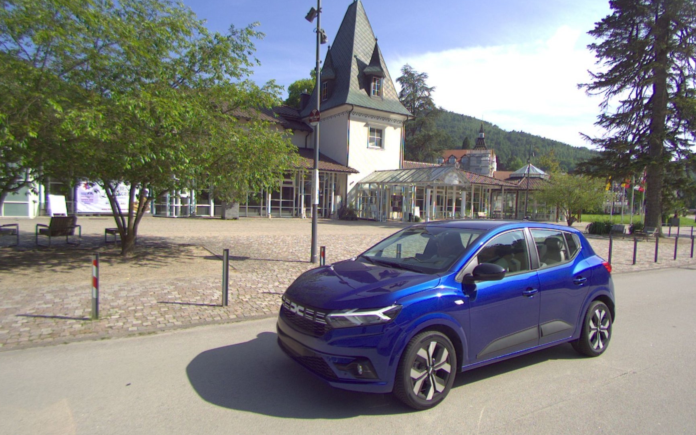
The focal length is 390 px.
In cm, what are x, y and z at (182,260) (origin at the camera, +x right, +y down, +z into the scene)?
(-386, 97, 909)

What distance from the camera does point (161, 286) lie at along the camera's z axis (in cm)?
677

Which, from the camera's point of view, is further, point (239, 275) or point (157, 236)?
point (157, 236)

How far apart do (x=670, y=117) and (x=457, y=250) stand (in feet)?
97.6

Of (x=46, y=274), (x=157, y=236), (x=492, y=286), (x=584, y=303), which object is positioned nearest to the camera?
(x=492, y=286)

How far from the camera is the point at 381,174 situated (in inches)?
1096

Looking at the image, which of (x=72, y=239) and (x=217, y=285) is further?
(x=72, y=239)

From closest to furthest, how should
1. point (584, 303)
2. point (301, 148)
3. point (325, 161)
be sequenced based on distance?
point (584, 303), point (325, 161), point (301, 148)

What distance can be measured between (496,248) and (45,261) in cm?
888

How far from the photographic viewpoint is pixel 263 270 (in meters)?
8.67

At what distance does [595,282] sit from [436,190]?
31.6 metres

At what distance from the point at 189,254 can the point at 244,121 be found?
11.8ft

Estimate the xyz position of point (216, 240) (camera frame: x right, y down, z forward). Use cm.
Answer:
(-424, 71, 1254)

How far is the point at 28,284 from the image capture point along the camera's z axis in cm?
640

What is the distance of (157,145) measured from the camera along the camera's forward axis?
7678 millimetres

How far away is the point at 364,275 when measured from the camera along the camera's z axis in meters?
3.89

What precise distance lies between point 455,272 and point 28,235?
13132 mm

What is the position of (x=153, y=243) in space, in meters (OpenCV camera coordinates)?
(-5.66, 0.73, 11.31)

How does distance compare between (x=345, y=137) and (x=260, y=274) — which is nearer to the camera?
(x=260, y=274)

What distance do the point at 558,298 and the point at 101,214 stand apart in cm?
2100

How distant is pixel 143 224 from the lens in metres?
16.0

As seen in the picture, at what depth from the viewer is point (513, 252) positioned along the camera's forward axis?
460cm

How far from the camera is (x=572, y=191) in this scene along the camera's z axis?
33299 mm
